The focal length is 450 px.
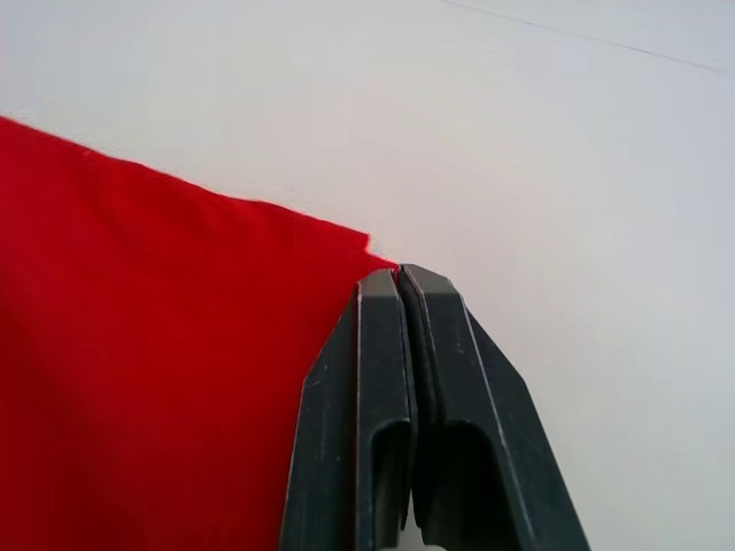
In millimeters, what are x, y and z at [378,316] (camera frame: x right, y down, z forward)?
(2, 7, 70)

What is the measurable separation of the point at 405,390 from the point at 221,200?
3.23 inches

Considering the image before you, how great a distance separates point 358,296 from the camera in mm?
75

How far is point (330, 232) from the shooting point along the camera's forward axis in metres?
0.114

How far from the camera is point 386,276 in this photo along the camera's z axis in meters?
0.086

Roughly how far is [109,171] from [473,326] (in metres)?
0.112

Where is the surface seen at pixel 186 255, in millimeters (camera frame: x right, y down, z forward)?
(-45, -4, 112)

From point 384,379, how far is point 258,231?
66mm

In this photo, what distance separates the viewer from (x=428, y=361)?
6.3cm

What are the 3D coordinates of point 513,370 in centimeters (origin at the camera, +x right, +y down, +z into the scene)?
(2.0, 1.4, 6.3)

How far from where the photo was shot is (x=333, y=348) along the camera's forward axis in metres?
0.067

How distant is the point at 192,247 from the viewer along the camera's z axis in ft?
0.370

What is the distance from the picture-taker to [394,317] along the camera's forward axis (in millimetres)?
70

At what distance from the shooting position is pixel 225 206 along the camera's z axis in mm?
118

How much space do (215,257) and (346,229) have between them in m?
0.033

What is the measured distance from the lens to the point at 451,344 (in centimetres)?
6.4
